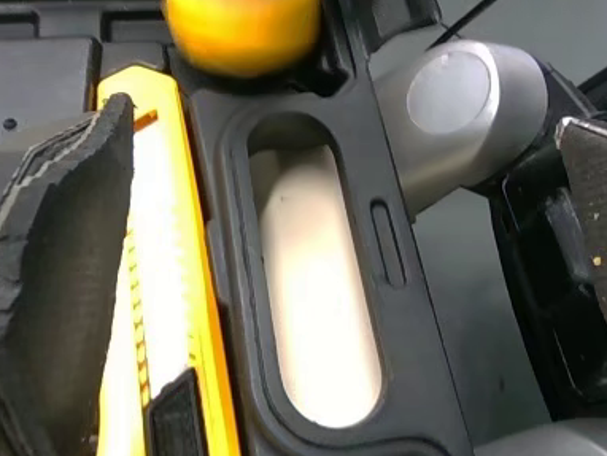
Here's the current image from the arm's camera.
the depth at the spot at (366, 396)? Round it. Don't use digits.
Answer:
Seventeen centimetres.
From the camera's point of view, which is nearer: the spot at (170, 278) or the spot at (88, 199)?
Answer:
The spot at (88, 199).
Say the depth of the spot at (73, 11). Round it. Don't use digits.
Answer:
Twenty-two centimetres.
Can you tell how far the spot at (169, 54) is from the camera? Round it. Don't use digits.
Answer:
Twenty-one centimetres.
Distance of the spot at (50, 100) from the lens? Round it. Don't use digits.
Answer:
Nineteen centimetres.
